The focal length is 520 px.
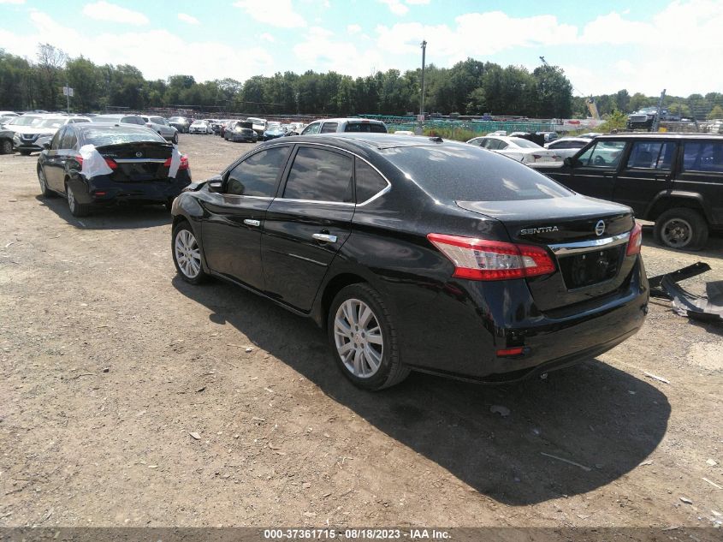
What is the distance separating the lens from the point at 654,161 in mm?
8297

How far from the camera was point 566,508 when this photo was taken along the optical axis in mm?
2545

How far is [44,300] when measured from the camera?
5.31 m

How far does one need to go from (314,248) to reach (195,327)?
1661mm

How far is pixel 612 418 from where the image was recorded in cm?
336

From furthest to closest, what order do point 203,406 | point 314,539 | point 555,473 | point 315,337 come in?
1. point 315,337
2. point 203,406
3. point 555,473
4. point 314,539

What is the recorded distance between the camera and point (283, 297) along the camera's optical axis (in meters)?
4.23

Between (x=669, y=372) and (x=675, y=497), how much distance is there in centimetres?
166

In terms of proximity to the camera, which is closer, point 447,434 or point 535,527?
point 535,527

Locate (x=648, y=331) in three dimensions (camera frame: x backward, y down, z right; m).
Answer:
(-4.81, 0.57, 2.68)

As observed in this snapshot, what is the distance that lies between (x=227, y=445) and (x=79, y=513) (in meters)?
0.80

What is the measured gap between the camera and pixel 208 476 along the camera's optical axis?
277cm

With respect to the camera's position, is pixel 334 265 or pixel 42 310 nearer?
pixel 334 265

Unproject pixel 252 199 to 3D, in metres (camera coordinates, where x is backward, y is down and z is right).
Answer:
(-4.57, -0.63, -0.96)

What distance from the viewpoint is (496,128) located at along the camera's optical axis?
4212 centimetres

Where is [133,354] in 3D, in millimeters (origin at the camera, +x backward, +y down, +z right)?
(-4188, 674, -1856)

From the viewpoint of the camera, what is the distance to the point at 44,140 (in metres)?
21.2

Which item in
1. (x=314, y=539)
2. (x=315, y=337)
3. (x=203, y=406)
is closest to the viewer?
(x=314, y=539)

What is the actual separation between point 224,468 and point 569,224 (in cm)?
239

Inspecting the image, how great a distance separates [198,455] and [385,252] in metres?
1.62

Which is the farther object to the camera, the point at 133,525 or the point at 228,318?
the point at 228,318

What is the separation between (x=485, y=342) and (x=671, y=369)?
2215 millimetres

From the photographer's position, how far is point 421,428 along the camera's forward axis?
10.5 ft
